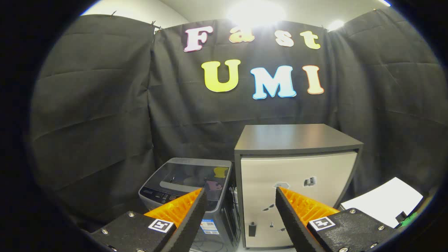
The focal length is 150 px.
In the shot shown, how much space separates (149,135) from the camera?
1.055 metres

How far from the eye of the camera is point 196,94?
1157mm

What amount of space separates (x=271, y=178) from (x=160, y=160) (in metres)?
1.055

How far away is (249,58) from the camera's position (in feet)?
3.603

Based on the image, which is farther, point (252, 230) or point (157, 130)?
point (157, 130)

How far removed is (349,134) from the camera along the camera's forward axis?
0.800 meters

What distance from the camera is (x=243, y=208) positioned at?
32.2 centimetres

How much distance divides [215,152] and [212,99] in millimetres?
487

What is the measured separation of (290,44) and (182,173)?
1.407 metres

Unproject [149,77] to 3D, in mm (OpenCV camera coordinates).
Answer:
(-645, -467, 1052)

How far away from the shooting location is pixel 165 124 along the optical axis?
3.653 feet

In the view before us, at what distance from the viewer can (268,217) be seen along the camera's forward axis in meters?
0.316

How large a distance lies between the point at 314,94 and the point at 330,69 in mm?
349

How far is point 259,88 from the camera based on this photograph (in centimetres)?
111.6

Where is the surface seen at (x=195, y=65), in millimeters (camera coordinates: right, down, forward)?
(-260, -584, 1118)

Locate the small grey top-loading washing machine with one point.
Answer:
[190,186]

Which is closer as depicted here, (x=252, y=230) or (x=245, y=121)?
(x=252, y=230)
